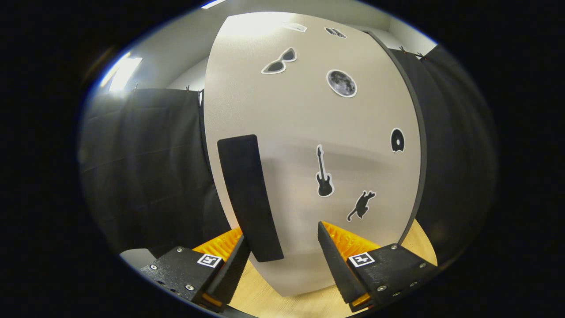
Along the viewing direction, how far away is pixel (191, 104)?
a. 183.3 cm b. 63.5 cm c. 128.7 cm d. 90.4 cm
d. 90.4 cm
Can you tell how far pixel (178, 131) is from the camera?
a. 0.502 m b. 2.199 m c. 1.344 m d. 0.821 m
d. 0.821 m
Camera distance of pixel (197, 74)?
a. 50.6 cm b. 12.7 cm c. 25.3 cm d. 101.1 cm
d. 101.1 cm
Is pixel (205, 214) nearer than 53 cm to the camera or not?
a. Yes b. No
b. No
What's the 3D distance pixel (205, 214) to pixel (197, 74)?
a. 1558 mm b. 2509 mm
a. 1558 mm
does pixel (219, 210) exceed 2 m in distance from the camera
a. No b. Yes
a. No
